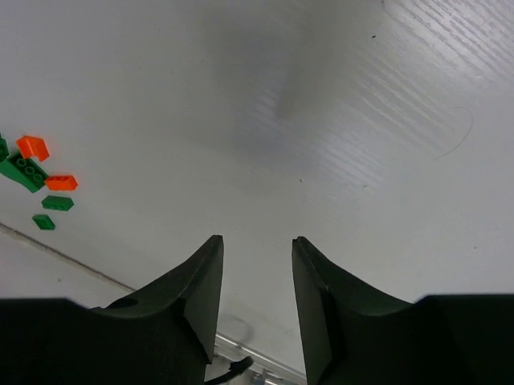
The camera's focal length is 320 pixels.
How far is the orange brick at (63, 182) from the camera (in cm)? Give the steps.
Real span: about 2.6 cm
Endpoints: (45, 182), (77, 182)
Span in the image = 77 - 45 = 32 px
Depth = focal length * real span / span in the image = 320 * 2.6 / 32 = 26.0 cm
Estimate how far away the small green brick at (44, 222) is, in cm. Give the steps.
Real span: about 1.8 cm
Endpoints: (37, 215), (51, 229)
Span in the image = sqrt((51 - 37)^2 + (229 - 215)^2) = 20 px
Depth = focal length * real span / span in the image = 320 * 1.8 / 20 = 28.8 cm
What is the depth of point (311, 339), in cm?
9.8
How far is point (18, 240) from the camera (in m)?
0.323
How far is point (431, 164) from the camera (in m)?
0.184
